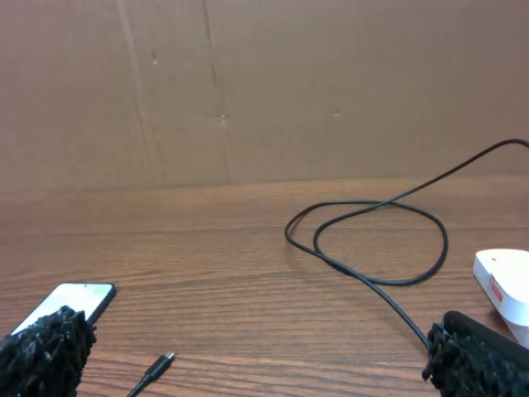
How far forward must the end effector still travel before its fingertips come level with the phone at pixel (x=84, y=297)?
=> 23.6 centimeters.
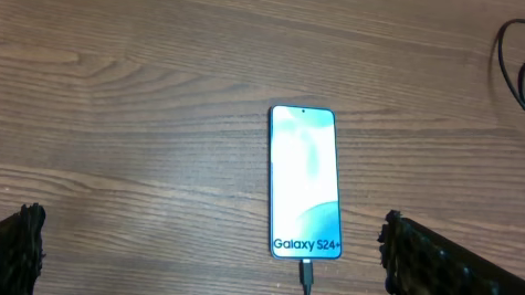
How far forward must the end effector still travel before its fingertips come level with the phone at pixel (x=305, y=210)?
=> 21.3 centimeters.
